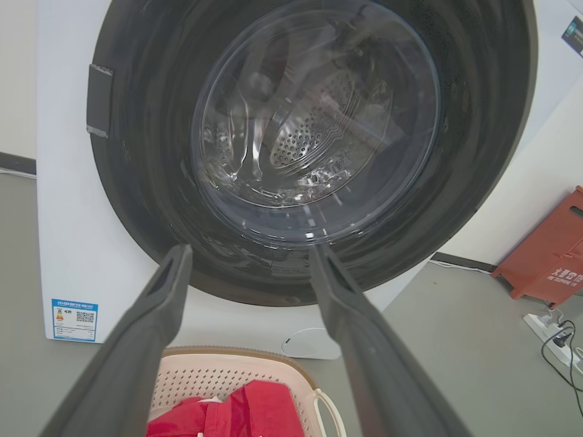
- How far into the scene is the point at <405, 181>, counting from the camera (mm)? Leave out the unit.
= 412
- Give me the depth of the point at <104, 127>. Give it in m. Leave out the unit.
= 0.247
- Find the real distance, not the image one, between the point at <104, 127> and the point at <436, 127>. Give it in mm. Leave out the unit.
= 365
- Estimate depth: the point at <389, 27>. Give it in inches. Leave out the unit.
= 11.6
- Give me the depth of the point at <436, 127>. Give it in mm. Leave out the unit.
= 368
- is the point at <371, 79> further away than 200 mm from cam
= Yes.
